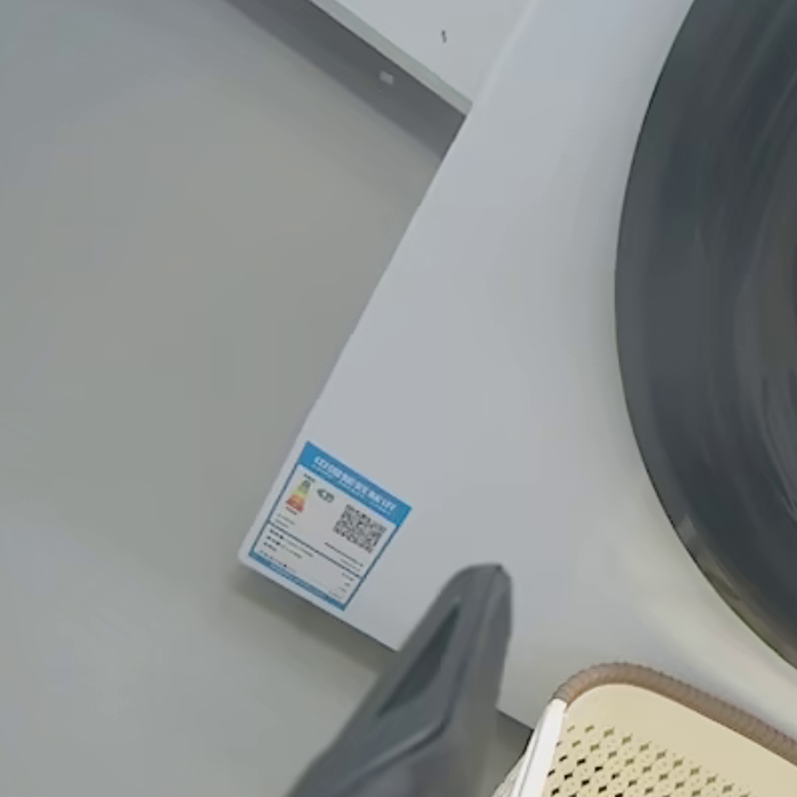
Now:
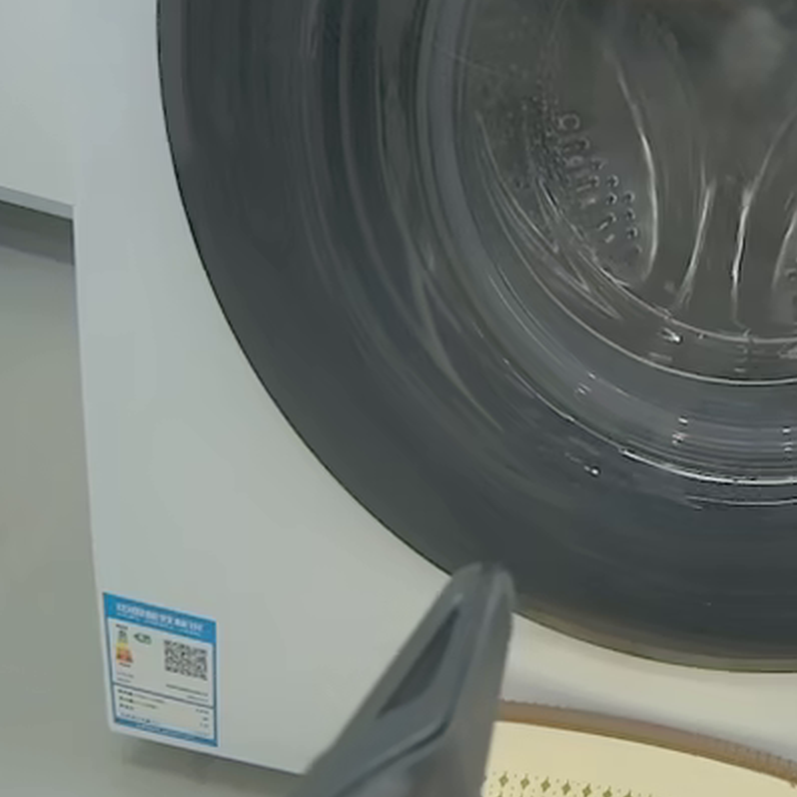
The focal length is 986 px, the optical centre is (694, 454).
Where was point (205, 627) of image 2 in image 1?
[398, 509]
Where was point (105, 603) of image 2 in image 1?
[303, 452]
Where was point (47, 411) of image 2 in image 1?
[175, 158]
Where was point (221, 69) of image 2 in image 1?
[763, 41]
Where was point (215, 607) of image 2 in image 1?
[421, 497]
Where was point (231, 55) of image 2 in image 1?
[781, 32]
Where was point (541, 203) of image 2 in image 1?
out of view
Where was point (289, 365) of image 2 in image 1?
[657, 331]
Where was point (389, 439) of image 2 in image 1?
[713, 431]
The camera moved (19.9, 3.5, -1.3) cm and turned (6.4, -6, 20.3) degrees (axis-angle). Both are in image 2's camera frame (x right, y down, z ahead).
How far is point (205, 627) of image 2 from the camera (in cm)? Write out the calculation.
In image 1: (398, 509)
Lens distortion: small
With the camera's turn undone = (398, 509) rotated by (-6.4, 6, -20.3) degrees = (557, 697)
Parallax in x = 557 - 205 = 352 px
Pixels from centre = 557 - 694 = -137 px
Depth = (focal length * move right - pixels from centre * move ahead) / parallax = (986 * 19.9 - (-137) * (-1.3)) / 352 = (19621.4 - 178.1) / 352 = 19443.3 / 352 = 55.2 cm
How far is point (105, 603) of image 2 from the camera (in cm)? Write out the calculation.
In image 1: (303, 452)
Lens distortion: small
With the camera's turn undone = (303, 452) rotated by (-6.4, 6, -20.3) degrees = (454, 674)
Parallax in x = 454 - 105 = 349 px
Pixels from centre = 454 - 694 = -240 px
Depth = (focal length * move right - pixels from centre * move ahead) / parallax = (986 * 19.9 - (-240) * (-1.3)) / 349 = (19621.4 - 312) / 349 = 19309.4 / 349 = 55.3 cm
